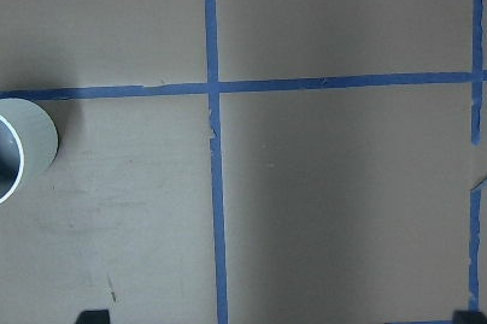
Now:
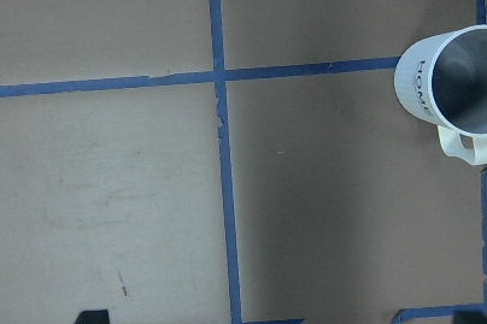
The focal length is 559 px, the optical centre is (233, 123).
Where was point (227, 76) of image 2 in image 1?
[220, 88]
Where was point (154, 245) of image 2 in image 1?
[144, 252]
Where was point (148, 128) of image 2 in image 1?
[141, 137]
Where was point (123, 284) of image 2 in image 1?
[112, 290]
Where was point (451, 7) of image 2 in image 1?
[447, 26]
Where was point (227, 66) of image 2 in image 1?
[220, 78]
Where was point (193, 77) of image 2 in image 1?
[187, 88]
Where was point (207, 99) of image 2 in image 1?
[200, 110]
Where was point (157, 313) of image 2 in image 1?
[145, 319]
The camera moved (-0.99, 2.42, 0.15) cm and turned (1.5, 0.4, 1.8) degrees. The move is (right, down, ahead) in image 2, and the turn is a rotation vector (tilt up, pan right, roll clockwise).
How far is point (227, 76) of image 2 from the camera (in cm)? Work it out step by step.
Same point in image 1: (220, 88)
Lens distortion: small
Corrected for the turn = (220, 88) rotated by (-1.5, -0.4, -1.8) degrees = (215, 103)
Parallax in y = 103 - 76 = 27 px
Pixels from centre = 103 - 123 = -20 px
Depth = (focal length · move down - pixels from centre · move ahead) / parallax = (559 · 2.42 - (-20) · 0.15) / 27 = (1352.78 - (-3)) / 27 = 1355.78 / 27 = 50.2 cm
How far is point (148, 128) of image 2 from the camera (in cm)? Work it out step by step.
Same point in image 1: (141, 137)
Lens distortion: small
Corrected for the turn = (141, 137) rotated by (-1.5, -0.4, -1.8) degrees = (138, 155)
Parallax in y = 155 - 128 = 27 px
Pixels from centre = 155 - 123 = 32 px
Depth = (focal length · move down - pixels from centre · move ahead) / parallax = (559 · 2.42 - 32 · 0.15) / 27 = (1352.78 - 4.8) / 27 = 1347.98 / 27 = 49.9 cm
